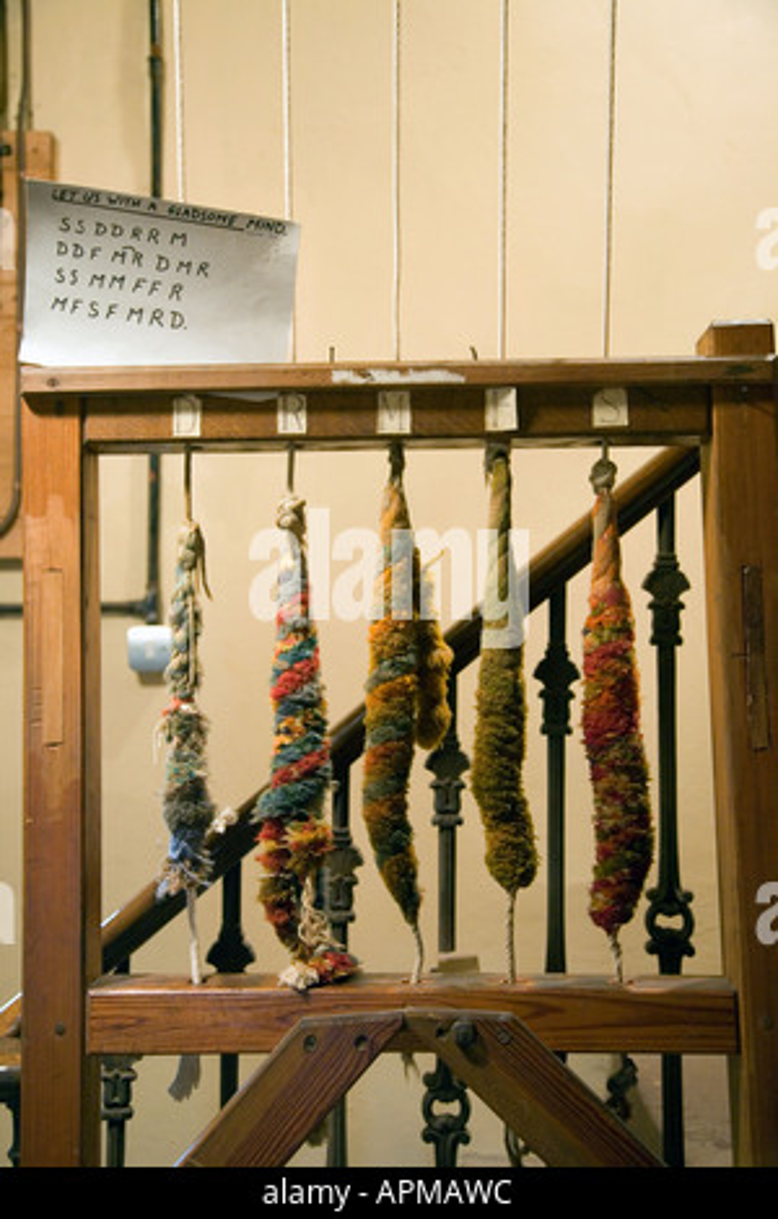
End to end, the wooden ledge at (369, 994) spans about 0.68 m.
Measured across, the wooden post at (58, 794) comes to 0.07 m.
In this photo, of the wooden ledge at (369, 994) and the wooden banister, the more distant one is the wooden banister.
